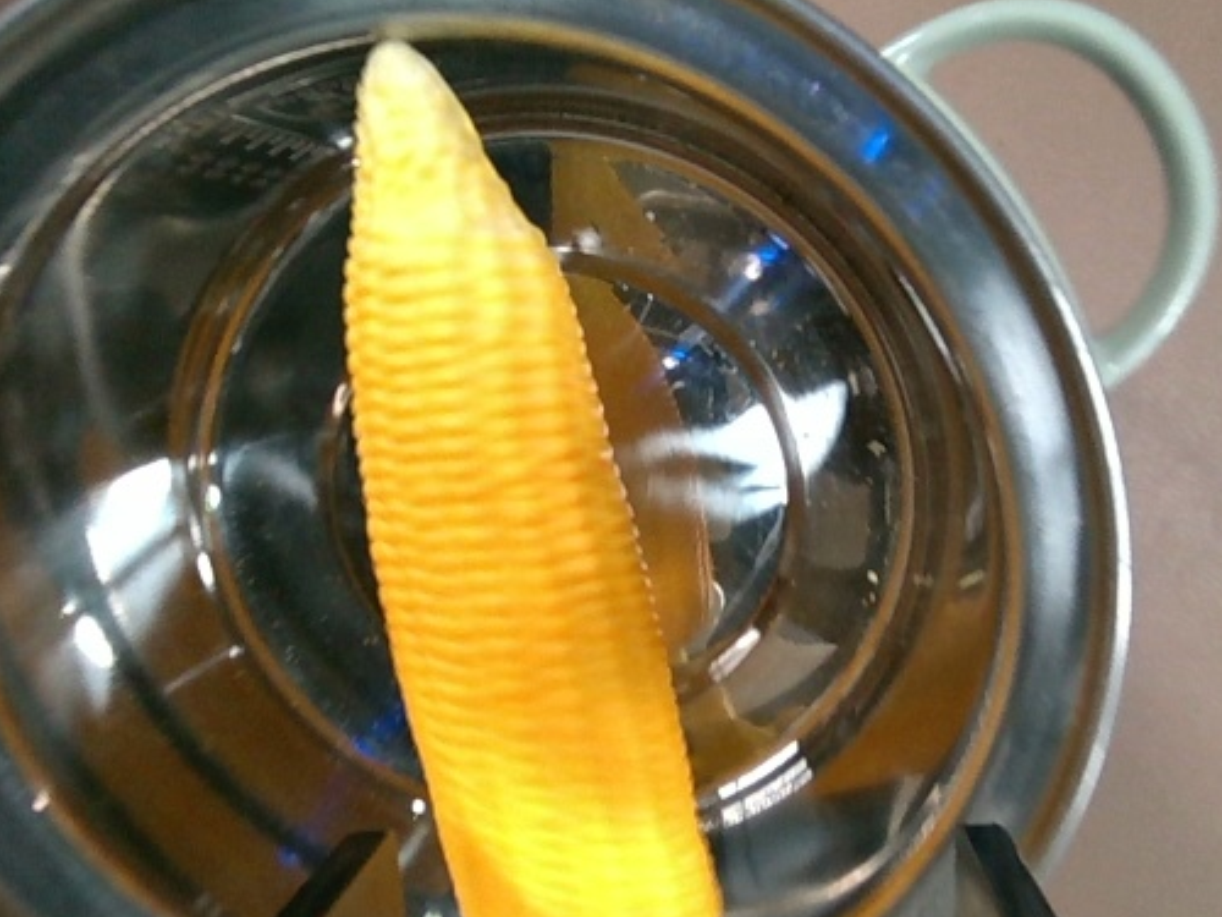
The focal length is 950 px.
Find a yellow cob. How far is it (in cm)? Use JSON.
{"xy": [524, 615], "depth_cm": 18.4}
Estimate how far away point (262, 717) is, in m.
0.264
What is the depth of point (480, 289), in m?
0.176
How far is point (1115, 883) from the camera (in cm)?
32.6
